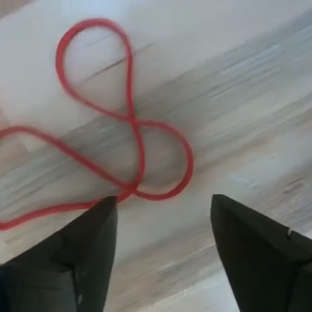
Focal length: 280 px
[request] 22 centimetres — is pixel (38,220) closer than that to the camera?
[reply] yep
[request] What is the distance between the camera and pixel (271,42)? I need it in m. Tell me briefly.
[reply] The camera sees pixel (271,42) at a depth of 0.104 metres.
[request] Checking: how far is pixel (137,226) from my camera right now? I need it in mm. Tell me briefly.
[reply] The camera sees pixel (137,226) at a depth of 117 millimetres.
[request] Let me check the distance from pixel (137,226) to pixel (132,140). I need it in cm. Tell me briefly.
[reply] The Euclidean distance from pixel (137,226) to pixel (132,140) measures 3.7 centimetres.
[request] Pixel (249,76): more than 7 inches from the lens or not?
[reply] nope
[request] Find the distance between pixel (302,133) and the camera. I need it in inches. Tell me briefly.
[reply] Pixel (302,133) sits 4.5 inches from the camera.
